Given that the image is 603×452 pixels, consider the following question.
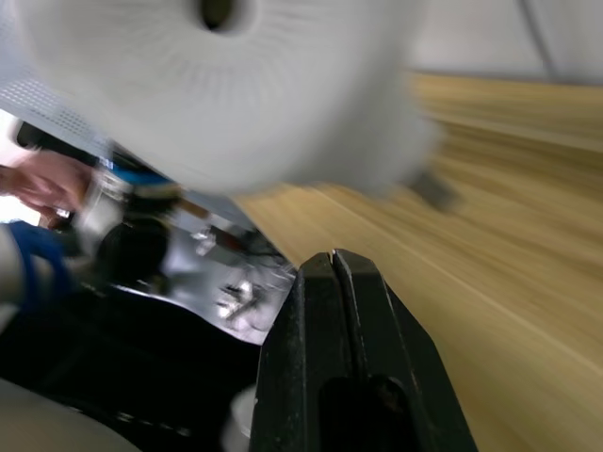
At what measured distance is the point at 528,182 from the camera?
31.0cm

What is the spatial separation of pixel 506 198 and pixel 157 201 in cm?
29.8

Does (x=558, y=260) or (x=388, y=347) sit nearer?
(x=388, y=347)

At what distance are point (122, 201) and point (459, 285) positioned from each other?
29.0cm

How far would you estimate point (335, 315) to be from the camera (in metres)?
0.068

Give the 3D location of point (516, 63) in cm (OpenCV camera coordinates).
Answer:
(20.5, -15.1, 34.5)

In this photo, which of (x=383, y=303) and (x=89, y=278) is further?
(x=89, y=278)

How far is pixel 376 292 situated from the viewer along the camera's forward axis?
0.239 feet

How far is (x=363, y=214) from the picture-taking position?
429 mm

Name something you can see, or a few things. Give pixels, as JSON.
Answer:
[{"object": "heater", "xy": [236, 94]}]

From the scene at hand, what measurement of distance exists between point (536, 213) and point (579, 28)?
13.9 cm

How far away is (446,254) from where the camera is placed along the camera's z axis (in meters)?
0.335

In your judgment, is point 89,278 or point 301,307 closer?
point 301,307

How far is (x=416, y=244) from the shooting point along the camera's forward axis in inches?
14.19

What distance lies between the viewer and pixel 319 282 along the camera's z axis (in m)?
0.075

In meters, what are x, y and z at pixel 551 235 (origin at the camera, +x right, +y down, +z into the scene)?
(0.192, 0.010, 0.279)

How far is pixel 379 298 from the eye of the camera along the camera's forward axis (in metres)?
0.072

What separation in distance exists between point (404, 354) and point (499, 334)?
25.8cm
